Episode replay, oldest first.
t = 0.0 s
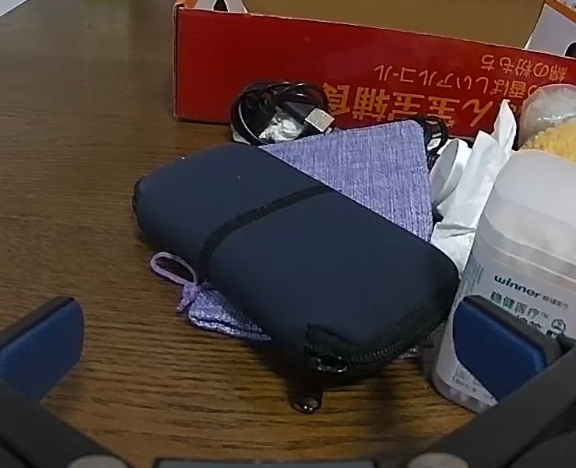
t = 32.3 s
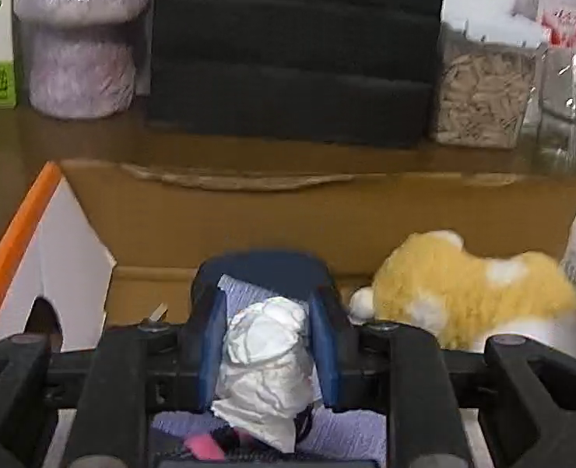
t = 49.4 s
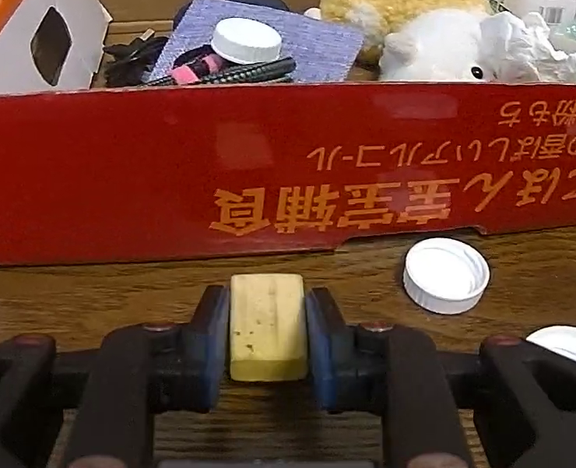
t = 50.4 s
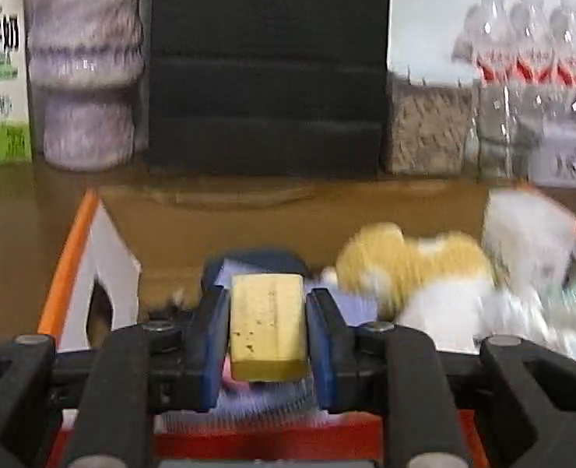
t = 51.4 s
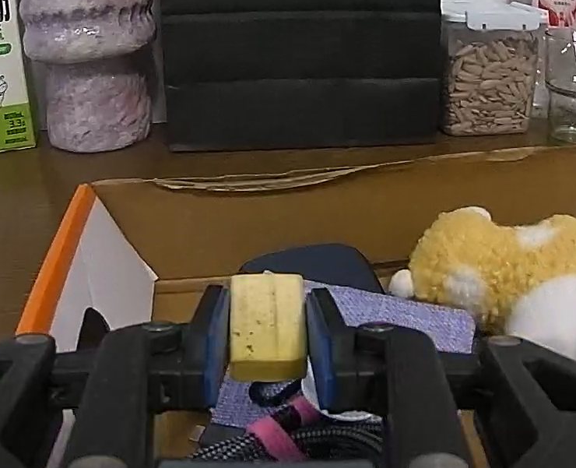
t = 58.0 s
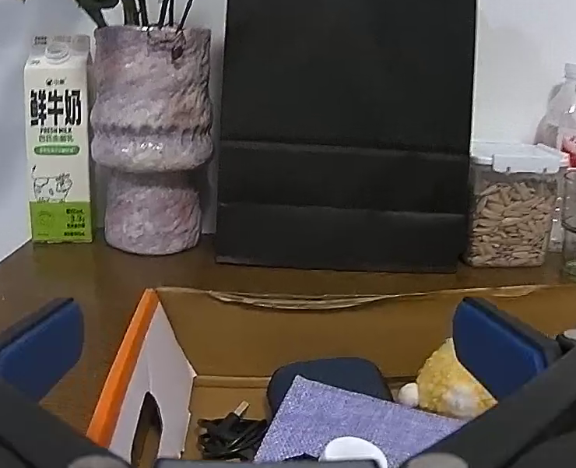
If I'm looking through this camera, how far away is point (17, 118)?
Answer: 706 millimetres
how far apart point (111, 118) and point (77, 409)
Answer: 329 millimetres
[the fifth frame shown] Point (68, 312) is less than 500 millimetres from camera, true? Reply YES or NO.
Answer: YES
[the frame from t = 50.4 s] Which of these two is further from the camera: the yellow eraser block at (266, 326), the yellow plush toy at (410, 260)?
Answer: the yellow plush toy
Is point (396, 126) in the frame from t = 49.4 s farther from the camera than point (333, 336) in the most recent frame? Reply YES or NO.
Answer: NO
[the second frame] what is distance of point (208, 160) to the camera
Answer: 484 millimetres
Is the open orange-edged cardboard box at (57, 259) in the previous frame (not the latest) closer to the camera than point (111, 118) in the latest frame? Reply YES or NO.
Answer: YES
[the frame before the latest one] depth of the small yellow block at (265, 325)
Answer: 139 millimetres
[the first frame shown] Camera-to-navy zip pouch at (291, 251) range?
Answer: 204 millimetres
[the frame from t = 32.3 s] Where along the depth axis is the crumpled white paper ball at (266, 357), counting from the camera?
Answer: 129 millimetres
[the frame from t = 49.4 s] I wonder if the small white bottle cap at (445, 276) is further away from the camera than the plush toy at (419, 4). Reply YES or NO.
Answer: NO
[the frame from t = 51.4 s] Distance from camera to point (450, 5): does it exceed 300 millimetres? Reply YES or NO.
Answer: YES
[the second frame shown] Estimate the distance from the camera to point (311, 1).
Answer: 481 millimetres
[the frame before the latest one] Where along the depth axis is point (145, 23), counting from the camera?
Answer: 515 millimetres
